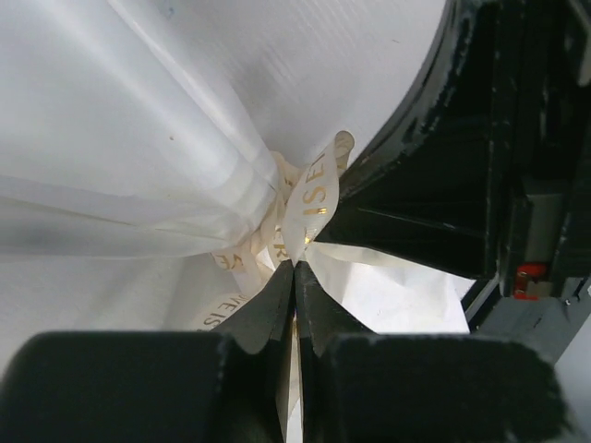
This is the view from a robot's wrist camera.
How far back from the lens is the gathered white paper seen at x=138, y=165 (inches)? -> 7.2 inches
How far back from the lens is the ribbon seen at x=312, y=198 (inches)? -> 5.7 inches
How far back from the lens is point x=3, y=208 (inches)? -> 6.7 inches
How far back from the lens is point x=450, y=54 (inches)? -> 3.3 inches
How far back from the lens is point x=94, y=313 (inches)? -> 7.8 inches
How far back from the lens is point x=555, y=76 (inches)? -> 3.1 inches
